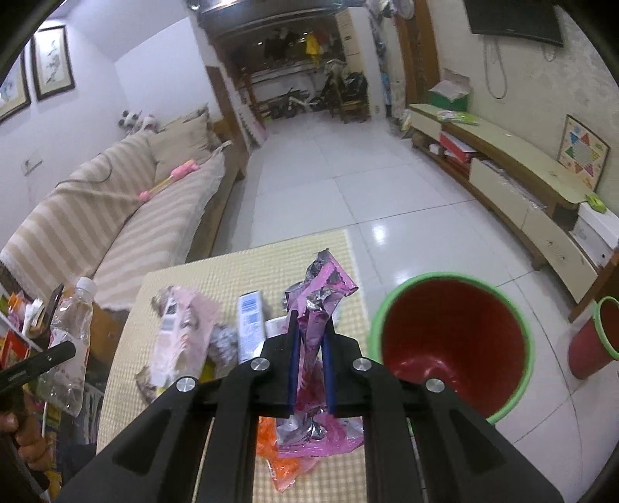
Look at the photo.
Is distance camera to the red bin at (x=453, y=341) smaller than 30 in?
yes
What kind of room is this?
It looks like a living room in a home, with a sofa along one wall and a long low cabinet along the other.
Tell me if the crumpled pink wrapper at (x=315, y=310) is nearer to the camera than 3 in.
no
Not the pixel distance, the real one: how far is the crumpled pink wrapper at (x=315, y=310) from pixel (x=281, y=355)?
1.0 in
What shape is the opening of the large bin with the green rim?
The opening is round.
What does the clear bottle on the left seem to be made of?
It seems to be made of transparent plastic.
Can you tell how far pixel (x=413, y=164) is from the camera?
62.1 in
